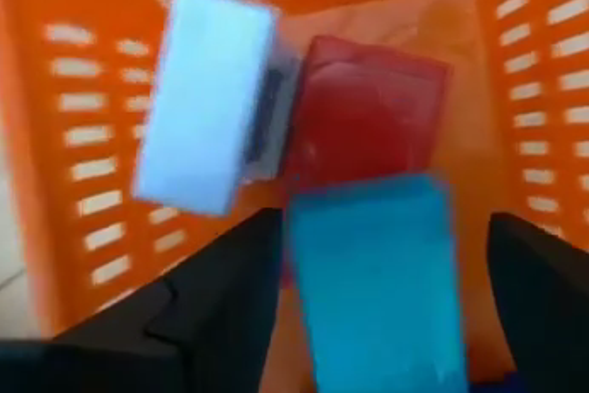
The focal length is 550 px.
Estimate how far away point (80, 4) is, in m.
0.111
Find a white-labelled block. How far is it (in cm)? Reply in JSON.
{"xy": [208, 99], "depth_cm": 8.7}
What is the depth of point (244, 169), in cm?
9.1
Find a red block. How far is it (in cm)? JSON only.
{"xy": [366, 116], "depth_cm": 12.2}
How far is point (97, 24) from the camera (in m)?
0.116
